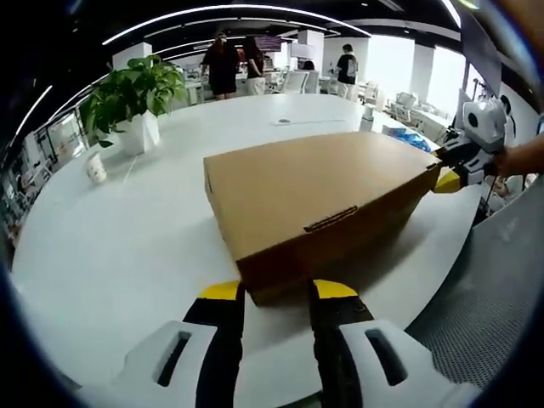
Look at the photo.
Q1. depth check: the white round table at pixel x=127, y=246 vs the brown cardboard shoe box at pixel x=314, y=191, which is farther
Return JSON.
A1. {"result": "white round table"}

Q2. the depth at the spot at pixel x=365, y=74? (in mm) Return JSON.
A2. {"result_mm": 3989}

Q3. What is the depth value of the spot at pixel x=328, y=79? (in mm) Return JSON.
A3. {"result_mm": 3181}

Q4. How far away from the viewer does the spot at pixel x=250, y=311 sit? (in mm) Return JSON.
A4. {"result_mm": 161}

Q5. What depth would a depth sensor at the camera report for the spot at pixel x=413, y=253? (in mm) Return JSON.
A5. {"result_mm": 204}

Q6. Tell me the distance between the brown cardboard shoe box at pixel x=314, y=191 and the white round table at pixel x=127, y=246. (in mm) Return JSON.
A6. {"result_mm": 284}

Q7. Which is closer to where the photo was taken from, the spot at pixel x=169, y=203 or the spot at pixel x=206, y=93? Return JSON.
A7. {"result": "spot at pixel x=169, y=203"}

